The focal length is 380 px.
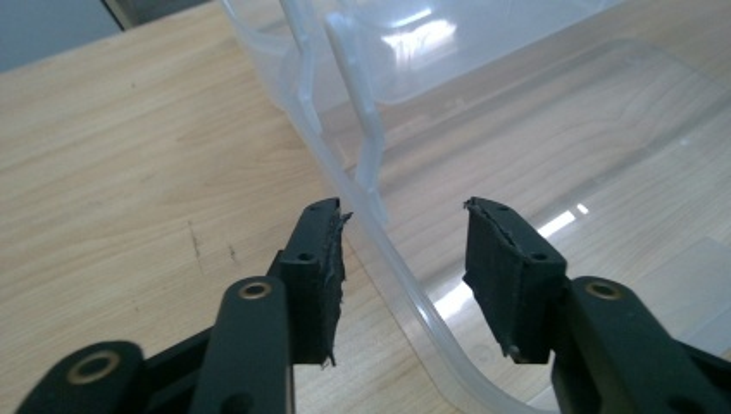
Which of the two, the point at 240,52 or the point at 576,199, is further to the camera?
the point at 240,52

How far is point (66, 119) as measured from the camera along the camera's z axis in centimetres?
31.7

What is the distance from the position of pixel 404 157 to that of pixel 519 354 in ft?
0.664

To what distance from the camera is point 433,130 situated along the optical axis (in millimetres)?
282

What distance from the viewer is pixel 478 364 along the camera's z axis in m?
0.195

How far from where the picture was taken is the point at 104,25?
1150 mm

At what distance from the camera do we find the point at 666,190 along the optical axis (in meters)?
0.241

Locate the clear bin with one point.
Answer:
[380,233]

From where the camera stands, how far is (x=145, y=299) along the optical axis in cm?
22.8

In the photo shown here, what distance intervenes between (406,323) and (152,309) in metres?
0.152

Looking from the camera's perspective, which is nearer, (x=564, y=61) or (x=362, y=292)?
(x=362, y=292)

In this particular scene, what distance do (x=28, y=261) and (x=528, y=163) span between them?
0.345 metres

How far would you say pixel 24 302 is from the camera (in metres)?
0.232

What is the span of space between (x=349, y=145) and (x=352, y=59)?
0.534ft

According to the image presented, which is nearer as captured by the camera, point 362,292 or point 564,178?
point 362,292

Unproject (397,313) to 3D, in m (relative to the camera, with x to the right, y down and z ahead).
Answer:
(0.018, 0.061, 0.212)

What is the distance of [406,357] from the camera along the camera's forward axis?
20.0 centimetres

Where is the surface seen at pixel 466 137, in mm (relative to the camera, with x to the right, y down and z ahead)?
(74, -51, 276)
